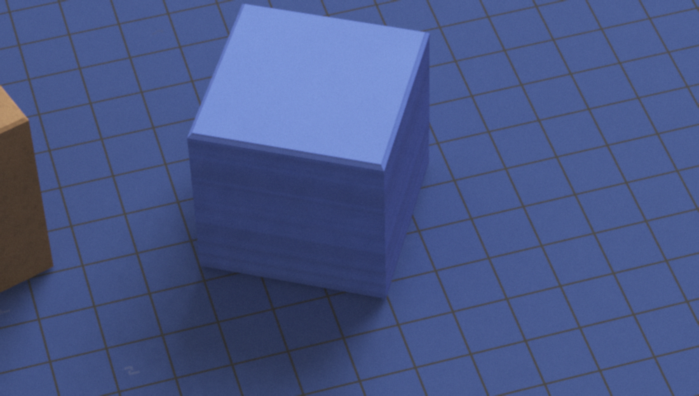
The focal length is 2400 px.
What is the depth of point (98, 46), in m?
0.68
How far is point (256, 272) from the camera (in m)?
0.61
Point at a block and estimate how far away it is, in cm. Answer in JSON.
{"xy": [311, 149], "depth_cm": 57.8}
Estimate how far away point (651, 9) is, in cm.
68.1
